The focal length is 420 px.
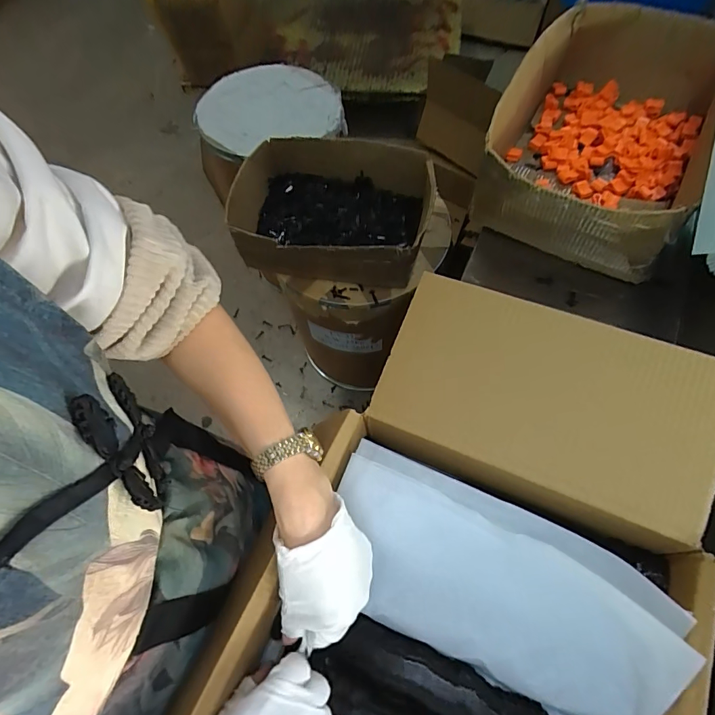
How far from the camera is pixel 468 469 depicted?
382mm

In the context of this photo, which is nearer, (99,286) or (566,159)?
(99,286)

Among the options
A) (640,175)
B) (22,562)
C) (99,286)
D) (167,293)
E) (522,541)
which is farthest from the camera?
(640,175)

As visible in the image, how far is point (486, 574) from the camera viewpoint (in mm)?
351

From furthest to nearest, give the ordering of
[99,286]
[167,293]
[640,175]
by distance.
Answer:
[640,175]
[167,293]
[99,286]

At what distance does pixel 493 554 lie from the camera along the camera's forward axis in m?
0.351

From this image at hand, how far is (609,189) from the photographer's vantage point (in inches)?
26.55

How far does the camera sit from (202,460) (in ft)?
1.374

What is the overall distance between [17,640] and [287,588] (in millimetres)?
188

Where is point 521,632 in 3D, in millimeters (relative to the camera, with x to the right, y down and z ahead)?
(138, 231, 335)

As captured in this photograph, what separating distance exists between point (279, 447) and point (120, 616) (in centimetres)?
14.0

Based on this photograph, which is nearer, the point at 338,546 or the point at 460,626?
the point at 338,546

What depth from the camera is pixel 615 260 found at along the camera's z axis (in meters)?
0.572

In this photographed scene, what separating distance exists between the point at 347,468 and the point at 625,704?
0.286m

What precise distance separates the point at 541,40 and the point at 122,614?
0.933 meters

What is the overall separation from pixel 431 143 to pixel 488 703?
6.736 feet

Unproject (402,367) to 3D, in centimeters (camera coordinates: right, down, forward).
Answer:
(4.5, 1.1, 40.3)

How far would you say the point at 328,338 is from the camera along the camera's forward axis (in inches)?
44.43

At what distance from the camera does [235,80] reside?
1.295 metres

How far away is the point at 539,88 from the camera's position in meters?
0.729

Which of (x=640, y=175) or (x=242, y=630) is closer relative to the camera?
(x=242, y=630)

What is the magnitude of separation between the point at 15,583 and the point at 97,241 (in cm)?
17.7

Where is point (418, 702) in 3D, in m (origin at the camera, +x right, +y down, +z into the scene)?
(0.053, 0.295, 0.343)
